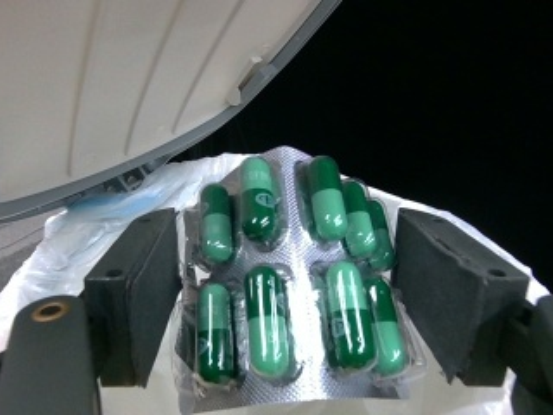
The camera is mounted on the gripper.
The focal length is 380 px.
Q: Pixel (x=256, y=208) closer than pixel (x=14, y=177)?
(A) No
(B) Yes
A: (B)
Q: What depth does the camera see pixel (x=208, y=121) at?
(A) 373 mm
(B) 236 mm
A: (B)
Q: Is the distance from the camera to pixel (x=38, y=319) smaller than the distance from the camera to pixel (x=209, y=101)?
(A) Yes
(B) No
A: (A)
